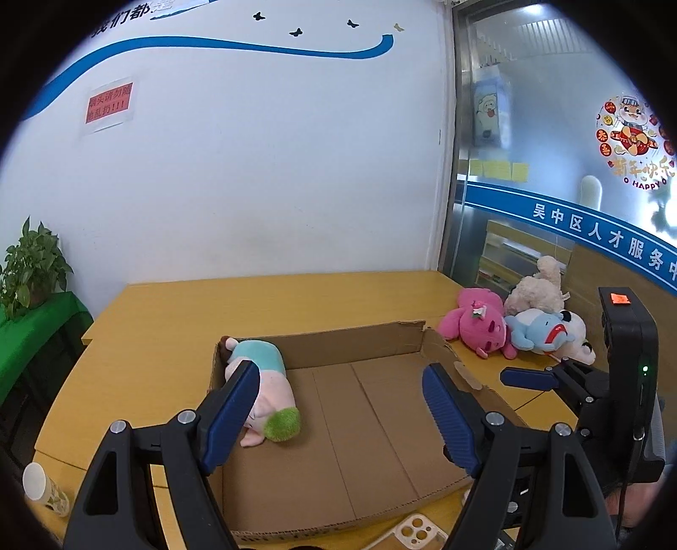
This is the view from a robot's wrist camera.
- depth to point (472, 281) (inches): 41.4
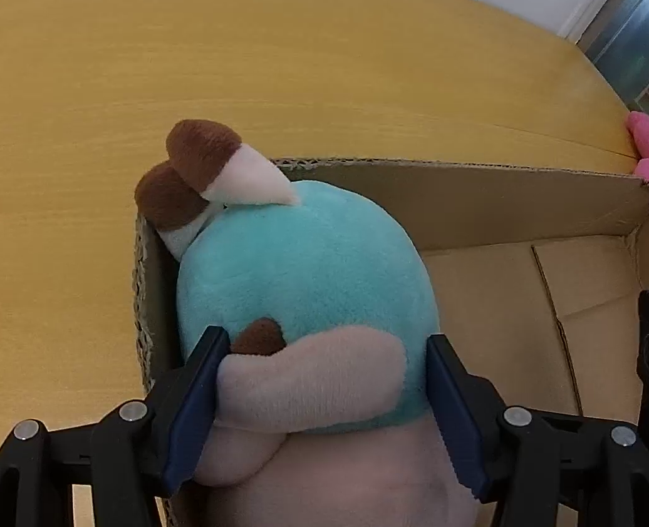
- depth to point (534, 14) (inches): 24.8
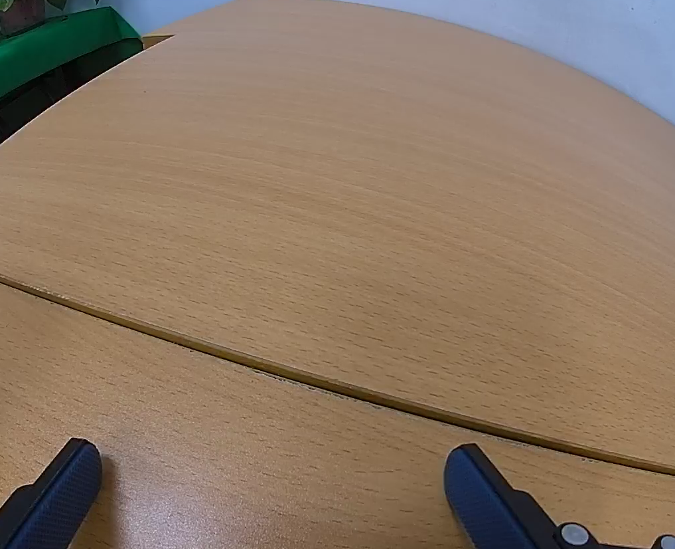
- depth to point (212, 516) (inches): 3.6
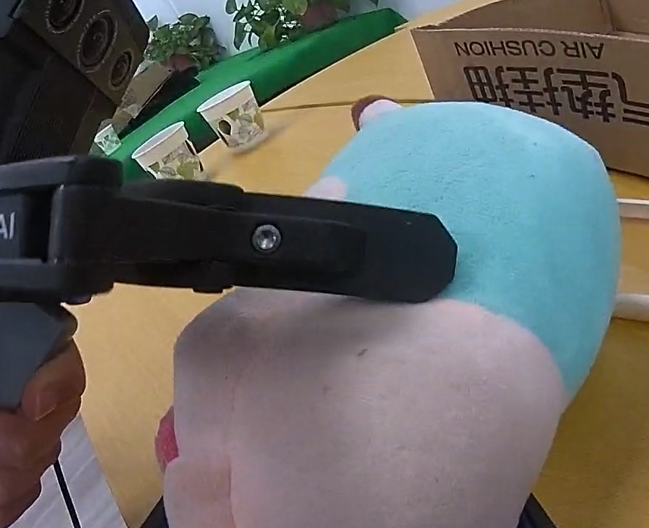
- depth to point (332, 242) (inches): 3.1
